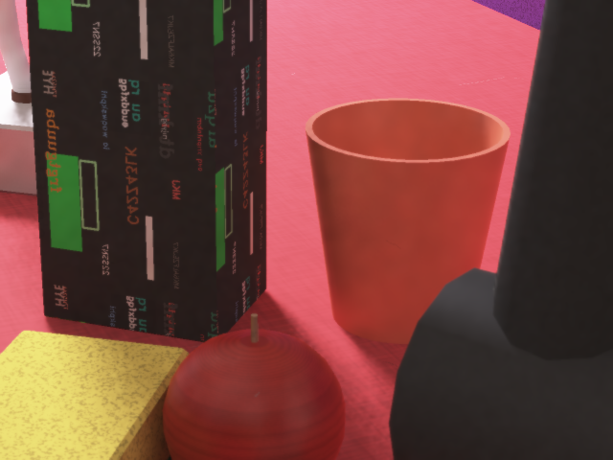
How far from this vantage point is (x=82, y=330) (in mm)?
691

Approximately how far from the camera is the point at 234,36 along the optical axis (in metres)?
0.648

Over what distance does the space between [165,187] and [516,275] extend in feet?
1.034

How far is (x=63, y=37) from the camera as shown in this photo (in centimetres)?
64.8

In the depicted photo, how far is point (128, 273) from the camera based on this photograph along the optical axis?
0.679 metres

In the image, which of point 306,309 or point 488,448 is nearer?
point 488,448

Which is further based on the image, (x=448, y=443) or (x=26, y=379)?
(x=26, y=379)

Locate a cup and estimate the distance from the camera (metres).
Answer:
[401, 205], 0.646 metres

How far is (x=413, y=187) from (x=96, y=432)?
186 mm

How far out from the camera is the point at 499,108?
1007 mm

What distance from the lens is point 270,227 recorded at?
0.808 m

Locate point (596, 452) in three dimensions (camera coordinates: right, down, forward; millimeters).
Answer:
(65, 50, 345)

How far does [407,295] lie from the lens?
668mm

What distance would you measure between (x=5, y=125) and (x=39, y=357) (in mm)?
286

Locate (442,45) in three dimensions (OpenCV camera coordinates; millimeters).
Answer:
(102, -138, 1152)

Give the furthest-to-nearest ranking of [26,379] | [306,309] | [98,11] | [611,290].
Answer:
1. [306,309]
2. [98,11]
3. [26,379]
4. [611,290]

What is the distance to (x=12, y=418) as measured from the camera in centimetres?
53.5

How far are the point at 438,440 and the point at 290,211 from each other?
18.33 inches
